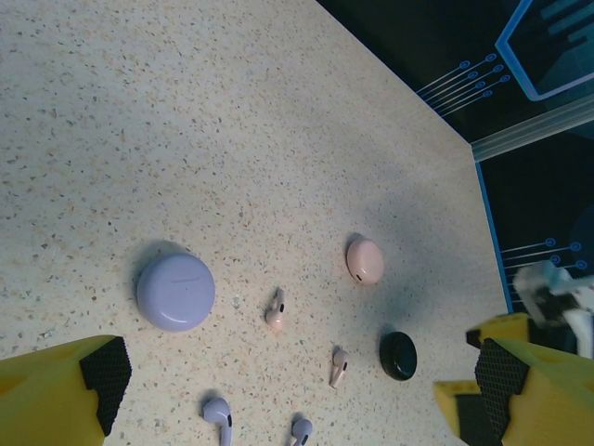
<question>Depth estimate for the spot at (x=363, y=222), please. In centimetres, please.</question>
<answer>42.3</answer>
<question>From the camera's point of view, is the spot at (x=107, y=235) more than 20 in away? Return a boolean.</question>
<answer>False</answer>
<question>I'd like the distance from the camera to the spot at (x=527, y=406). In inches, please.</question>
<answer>2.9</answer>
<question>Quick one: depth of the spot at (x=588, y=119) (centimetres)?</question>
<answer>72.4</answer>
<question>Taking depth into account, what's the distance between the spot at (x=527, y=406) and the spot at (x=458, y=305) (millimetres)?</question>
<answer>520</answer>
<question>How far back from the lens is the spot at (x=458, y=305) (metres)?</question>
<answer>0.548</answer>
